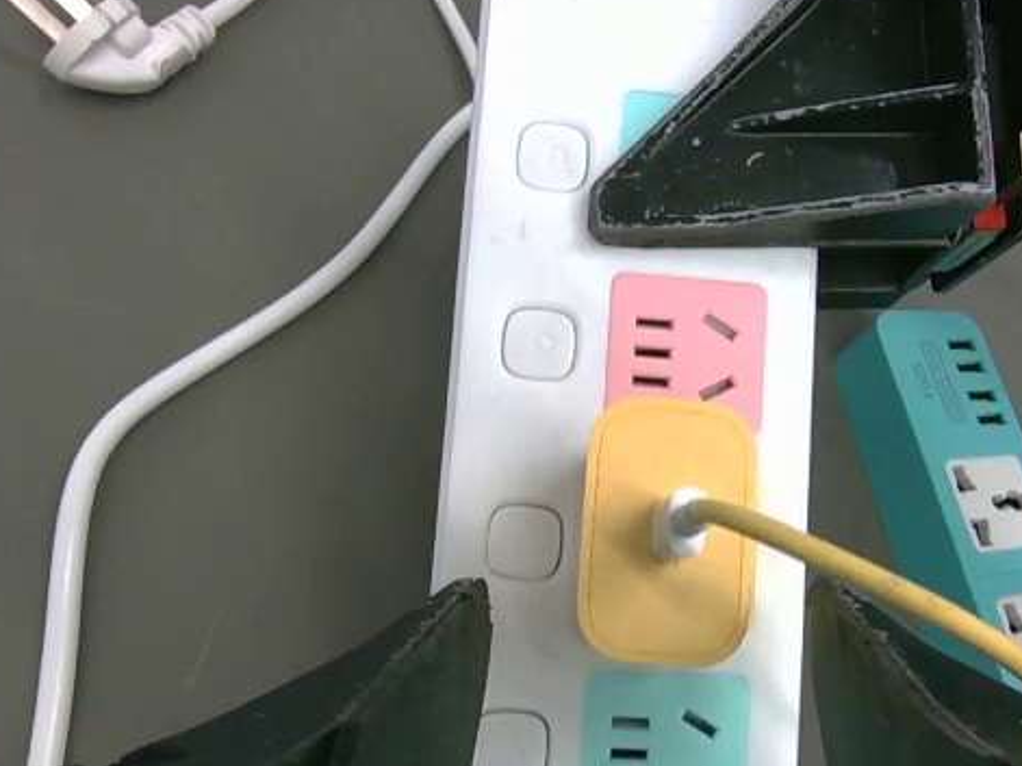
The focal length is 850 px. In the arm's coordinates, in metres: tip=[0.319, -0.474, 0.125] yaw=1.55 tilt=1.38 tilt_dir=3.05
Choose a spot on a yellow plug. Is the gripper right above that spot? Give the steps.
Yellow plug: at (645, 608)
Where the gripper would land: (645, 598)
Offset right in the picture ≈ -0.002 m
Offset up in the picture ≈ -0.005 m
Picture right, in the arm's axes = (cos(yaw), sin(yaw)) = (cos(1.55), sin(1.55)) = (0.021, 1.000)
Picture up, in the arm's axes = (-sin(yaw), cos(yaw)) = (-1.000, 0.021)
Move = offset right * picture right + offset up * picture up = -0.002 * (0.021, 1.000) + (-0.005) * (-1.000, 0.021) = (0.005, -0.002) m
New position = tip + move = (0.319, -0.474) + (0.005, -0.002) = (0.324, -0.476) m
Distance to move = sqrt(0.005^2 + (-0.002)^2) = 0.005 m
Lined up (within 0.02 m)? 0.005 < 0.02, so yes
